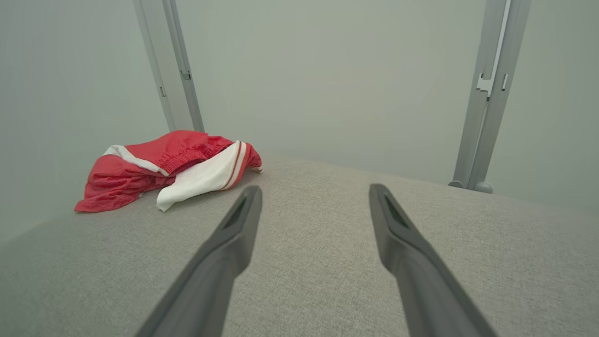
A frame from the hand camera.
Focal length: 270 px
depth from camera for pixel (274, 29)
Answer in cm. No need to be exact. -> 73 centimetres
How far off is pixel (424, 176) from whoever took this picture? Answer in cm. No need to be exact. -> 65 centimetres
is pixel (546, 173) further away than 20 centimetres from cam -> yes
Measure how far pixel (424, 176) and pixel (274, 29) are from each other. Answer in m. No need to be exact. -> 0.55 metres
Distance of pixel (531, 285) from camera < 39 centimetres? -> yes
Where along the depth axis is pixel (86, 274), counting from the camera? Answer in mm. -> 298 millimetres
